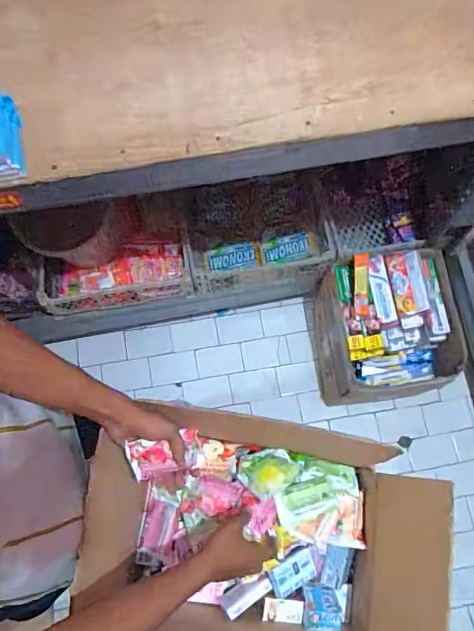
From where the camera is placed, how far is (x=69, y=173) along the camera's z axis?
704 mm

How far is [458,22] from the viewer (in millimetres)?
812

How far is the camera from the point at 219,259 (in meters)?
1.360

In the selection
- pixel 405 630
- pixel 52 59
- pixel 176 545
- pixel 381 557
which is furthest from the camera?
pixel 52 59

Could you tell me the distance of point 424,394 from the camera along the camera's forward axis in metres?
1.346

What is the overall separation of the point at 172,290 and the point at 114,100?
584mm

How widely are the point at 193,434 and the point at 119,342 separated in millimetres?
877

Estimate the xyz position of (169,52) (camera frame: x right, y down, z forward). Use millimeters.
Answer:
(-103, -396, 763)

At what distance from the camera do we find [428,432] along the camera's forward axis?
132.7cm

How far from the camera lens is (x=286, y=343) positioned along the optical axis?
1.418 meters

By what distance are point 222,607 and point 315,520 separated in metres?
0.204

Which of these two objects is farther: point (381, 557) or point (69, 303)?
point (69, 303)

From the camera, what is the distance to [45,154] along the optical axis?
0.712 meters

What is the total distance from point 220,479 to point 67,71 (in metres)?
0.698

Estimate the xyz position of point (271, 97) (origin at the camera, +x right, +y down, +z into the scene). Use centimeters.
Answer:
(5.5, -32.2, 73.8)

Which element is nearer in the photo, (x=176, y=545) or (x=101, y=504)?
(x=176, y=545)

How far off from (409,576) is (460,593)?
83.0 cm

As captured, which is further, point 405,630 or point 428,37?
point 428,37

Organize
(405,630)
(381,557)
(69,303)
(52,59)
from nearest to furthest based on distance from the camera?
(405,630), (381,557), (52,59), (69,303)

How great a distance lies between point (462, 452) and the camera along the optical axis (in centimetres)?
130.4

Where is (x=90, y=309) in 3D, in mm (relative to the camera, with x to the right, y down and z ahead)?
(-406, 5, 1272)

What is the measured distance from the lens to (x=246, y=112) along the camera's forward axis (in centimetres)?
73.2

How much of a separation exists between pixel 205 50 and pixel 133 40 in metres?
0.116
